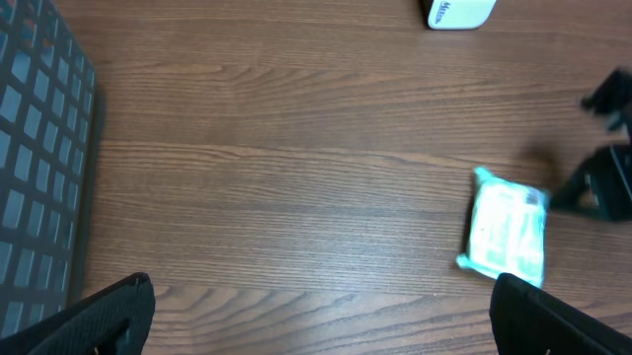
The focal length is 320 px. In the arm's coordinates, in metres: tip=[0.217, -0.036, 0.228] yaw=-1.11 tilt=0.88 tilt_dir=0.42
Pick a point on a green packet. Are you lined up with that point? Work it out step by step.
Green packet: at (506, 243)
Spot straight below the gripper: (300, 312)
Gap right in the picture ≈ 0.201 m
Gap up in the picture ≈ 0.065 m
Picture right, in the arm's axes = (cos(yaw), sin(yaw)) = (cos(-1.11), sin(-1.11)) = (0.445, -0.896)
Picture up, in the arm's axes = (-sin(yaw), cos(yaw)) = (0.896, 0.445)
Move = gap right · picture right + gap up · picture up = 0.201 · (0.445, -0.896) + 0.065 · (0.896, 0.445) = (0.148, -0.151) m
New position = tip + move = (0.217, -0.036) + (0.148, -0.151) = (0.365, -0.187) m
Distance to move = √(0.148² + (-0.151)²) = 0.211 m
Lined up (within 0.02 m)? 0.211 ≥ 0.02, so no
